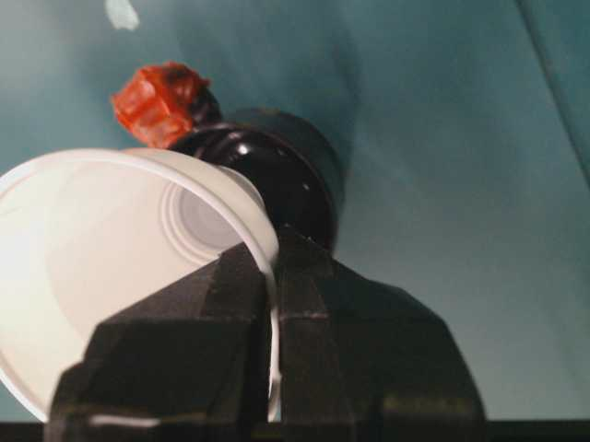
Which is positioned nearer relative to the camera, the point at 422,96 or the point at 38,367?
the point at 38,367

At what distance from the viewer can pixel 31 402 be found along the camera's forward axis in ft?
0.414

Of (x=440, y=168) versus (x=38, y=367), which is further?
(x=440, y=168)

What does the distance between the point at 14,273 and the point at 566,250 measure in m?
0.229

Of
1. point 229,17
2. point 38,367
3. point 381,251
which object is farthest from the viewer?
point 381,251

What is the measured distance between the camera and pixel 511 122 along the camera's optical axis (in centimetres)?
24.9

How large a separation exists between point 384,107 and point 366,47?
1.05 inches

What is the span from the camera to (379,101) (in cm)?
25.3

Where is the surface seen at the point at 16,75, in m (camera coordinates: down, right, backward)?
(-0.081, -0.137, -0.269)

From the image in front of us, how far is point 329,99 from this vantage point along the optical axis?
255 mm

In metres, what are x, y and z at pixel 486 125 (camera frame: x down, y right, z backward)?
(-0.054, 0.078, -0.251)

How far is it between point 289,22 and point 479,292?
15.2 cm

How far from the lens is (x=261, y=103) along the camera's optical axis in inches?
10.21

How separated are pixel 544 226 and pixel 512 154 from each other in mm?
37

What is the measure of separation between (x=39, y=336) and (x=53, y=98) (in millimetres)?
174

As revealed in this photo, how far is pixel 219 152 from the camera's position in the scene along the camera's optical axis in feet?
0.647

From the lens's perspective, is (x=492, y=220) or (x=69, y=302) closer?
(x=69, y=302)

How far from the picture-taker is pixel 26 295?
134 mm

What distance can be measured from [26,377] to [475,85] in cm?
20.5

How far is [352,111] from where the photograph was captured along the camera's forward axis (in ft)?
0.839

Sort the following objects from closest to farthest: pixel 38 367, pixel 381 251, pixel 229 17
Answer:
pixel 38 367 < pixel 229 17 < pixel 381 251

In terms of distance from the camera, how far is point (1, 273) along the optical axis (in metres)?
0.129

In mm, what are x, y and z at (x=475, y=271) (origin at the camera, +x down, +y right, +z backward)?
(11, 80, -272)
